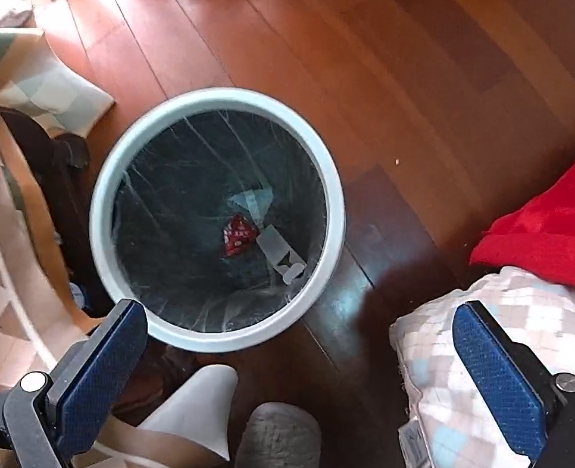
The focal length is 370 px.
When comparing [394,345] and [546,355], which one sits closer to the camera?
[546,355]

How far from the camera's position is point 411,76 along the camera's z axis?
1.887 feet

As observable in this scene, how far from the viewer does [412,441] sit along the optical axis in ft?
0.69

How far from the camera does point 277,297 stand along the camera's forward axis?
445 millimetres

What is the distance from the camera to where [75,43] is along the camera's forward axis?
0.68 metres

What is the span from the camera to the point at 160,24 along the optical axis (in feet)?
2.12

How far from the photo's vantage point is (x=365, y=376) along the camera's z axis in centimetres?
54.2

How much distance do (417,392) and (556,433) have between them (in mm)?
220

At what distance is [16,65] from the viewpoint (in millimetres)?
402

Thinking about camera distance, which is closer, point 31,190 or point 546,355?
point 546,355

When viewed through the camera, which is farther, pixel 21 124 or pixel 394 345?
pixel 21 124

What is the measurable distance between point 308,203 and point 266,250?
10.6 centimetres

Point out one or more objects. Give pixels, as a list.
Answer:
- plaid pillow (570, 365)

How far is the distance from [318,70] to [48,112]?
49.3cm

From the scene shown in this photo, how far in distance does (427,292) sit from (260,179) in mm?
310

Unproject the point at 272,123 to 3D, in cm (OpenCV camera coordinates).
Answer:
(-1.5, -10.5, 33.7)

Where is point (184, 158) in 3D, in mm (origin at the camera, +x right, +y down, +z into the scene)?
(-120, -86, 410)

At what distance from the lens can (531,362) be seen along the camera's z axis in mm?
72
